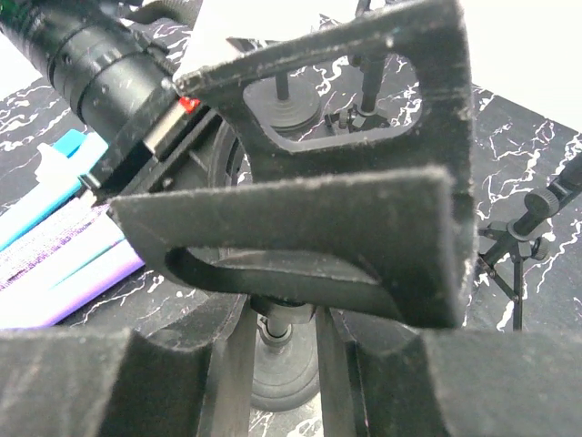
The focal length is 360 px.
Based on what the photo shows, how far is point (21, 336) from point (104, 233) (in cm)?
40.9

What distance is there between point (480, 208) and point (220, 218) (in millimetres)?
442

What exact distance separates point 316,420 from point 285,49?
340 millimetres

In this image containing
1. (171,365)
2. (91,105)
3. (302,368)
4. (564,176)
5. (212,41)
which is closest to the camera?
(171,365)

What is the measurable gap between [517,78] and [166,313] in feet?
1.810

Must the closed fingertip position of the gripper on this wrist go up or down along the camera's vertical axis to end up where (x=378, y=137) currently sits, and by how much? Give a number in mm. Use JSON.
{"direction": "up", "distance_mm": 35}

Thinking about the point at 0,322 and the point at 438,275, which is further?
the point at 0,322

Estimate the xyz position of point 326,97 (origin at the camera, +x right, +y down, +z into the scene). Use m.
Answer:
(0.053, -0.187, 0.535)

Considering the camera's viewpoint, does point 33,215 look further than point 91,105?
Yes

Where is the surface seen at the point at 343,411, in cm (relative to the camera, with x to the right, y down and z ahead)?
(0.9, 3.4, 6.4)

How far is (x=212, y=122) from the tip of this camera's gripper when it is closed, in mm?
86

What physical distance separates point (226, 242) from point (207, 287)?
0.94 inches

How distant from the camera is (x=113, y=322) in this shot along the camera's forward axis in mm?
381

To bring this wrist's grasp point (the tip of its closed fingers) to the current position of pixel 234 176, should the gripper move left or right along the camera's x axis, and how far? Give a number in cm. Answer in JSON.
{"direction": "left", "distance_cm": 3.4}

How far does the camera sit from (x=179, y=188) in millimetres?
197

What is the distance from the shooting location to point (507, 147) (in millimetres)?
472

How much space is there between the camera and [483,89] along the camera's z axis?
52.8 cm

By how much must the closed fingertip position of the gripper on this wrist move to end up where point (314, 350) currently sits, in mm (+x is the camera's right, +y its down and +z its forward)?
(24, 107, 203)

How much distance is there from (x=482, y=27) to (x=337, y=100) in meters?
0.215

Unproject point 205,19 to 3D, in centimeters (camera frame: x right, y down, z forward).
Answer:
(-4.0, -9.4, 16.5)

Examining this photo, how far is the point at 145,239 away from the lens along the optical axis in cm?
7.0

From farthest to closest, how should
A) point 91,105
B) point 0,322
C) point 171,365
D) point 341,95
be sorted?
point 341,95, point 0,322, point 91,105, point 171,365

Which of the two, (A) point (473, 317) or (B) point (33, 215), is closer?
(A) point (473, 317)

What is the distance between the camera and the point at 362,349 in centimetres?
6.0

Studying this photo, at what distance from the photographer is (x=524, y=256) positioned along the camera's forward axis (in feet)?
1.019

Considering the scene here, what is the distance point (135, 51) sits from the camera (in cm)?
19.3

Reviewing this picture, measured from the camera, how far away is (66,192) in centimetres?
44.1
